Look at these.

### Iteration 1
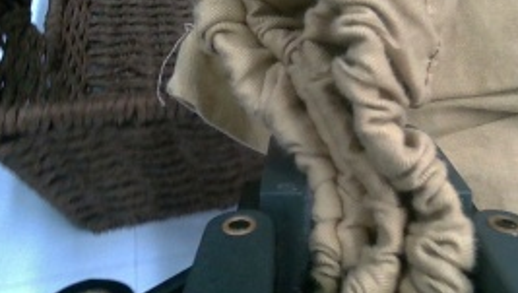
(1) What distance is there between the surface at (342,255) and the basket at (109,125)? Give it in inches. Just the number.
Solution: 5.0

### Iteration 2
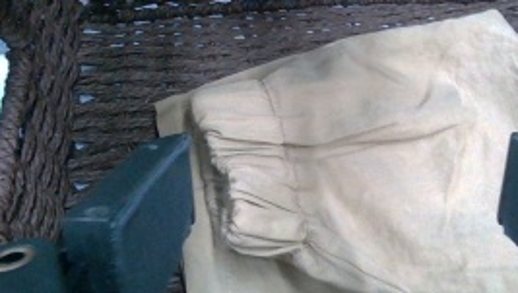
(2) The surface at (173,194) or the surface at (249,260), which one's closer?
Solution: surface at (173,194)
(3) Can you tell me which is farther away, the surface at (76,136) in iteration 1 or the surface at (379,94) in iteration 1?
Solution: surface at (76,136) in iteration 1

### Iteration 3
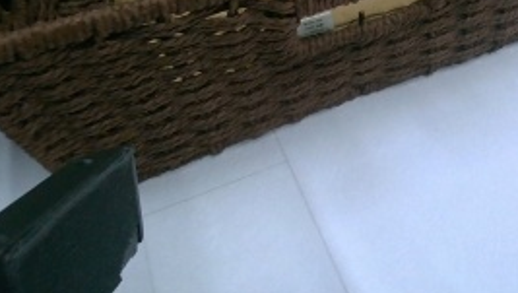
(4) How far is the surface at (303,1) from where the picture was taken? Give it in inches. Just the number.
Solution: 7.7
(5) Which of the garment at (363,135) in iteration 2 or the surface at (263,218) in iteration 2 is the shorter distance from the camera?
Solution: surface at (263,218) in iteration 2
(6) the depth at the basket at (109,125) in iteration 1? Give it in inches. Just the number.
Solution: 7.0
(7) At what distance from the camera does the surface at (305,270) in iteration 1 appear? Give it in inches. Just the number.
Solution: 3.1
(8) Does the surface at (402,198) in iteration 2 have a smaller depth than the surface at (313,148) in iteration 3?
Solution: yes
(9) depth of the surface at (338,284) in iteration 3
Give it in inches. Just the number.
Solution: 8.3
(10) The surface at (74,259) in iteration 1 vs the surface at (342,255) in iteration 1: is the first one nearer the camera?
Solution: no
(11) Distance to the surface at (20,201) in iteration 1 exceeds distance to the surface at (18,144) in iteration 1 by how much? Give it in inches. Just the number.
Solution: 4.0
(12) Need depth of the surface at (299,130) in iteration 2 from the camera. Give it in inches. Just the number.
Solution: 8.2
